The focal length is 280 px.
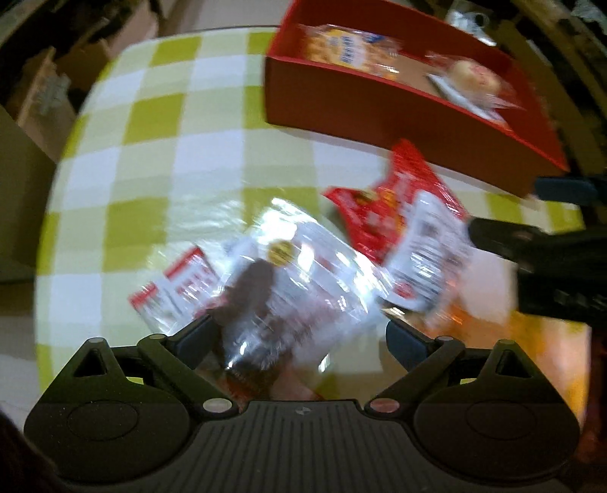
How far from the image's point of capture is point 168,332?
0.160 metres

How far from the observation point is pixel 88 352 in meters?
0.070

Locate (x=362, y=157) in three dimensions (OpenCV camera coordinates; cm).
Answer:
(4.7, -7.7, 20.9)

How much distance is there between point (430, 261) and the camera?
16.9 centimetres

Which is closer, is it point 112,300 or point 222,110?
point 112,300

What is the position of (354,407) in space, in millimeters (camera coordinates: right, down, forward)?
(12, 36, 59)

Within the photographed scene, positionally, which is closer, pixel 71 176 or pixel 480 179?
pixel 71 176

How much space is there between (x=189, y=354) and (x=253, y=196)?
0.387 feet

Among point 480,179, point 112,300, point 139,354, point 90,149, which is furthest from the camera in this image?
point 480,179

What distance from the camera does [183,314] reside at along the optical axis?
164 mm

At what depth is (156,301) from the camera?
0.163 metres

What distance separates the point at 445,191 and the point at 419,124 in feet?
0.172

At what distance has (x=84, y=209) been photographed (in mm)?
171

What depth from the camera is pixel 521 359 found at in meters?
0.067

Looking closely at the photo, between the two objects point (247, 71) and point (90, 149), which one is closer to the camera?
point (90, 149)

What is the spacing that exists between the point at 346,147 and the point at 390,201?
66mm

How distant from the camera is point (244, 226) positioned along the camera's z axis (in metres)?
0.183

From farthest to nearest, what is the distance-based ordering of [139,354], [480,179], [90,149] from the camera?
[480,179], [90,149], [139,354]

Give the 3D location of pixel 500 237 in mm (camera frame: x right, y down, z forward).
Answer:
(91, -8, 106)

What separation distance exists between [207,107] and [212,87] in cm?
2.7

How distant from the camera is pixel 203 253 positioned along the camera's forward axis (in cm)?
17.5

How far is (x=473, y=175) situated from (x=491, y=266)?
8.4 centimetres
